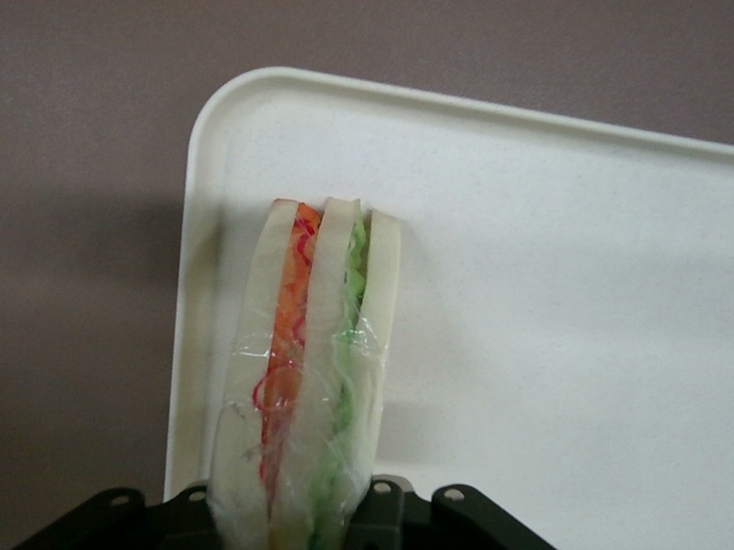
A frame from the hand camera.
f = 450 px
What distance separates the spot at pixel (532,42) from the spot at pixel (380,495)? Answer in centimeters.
Around 16.7 centimeters, point to point.
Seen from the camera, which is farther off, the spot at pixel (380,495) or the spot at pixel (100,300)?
That would be the spot at pixel (100,300).
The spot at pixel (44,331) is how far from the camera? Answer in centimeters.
It's roughly 18.9 centimeters from the lens.
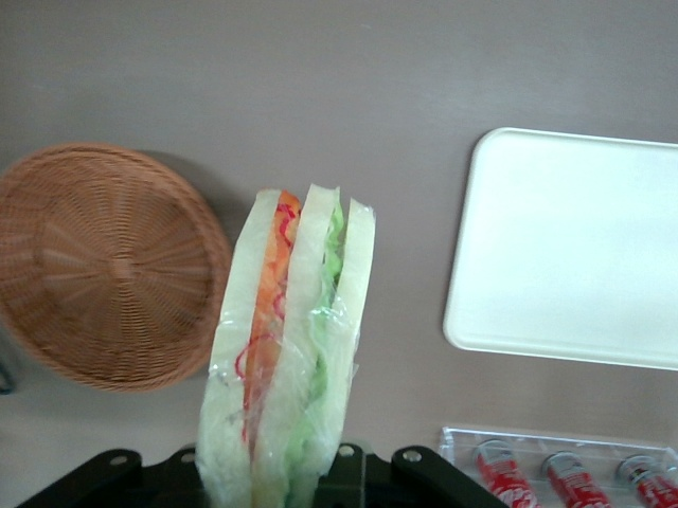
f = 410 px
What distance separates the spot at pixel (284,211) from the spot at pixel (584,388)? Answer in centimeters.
Around 54.0 centimeters, point to point.
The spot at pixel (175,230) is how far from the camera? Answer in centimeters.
It's roughly 47.9 centimeters from the lens.
